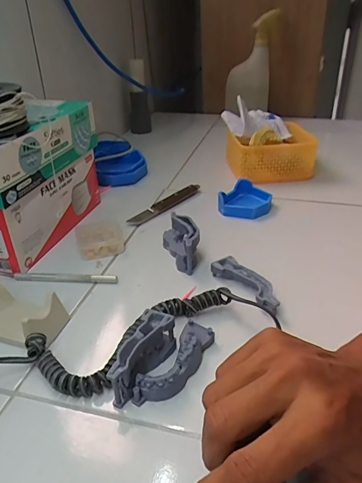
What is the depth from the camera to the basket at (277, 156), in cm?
66.8
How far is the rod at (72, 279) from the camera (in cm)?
43.0
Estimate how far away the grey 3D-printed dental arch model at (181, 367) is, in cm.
31.5
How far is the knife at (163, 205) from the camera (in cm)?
57.5
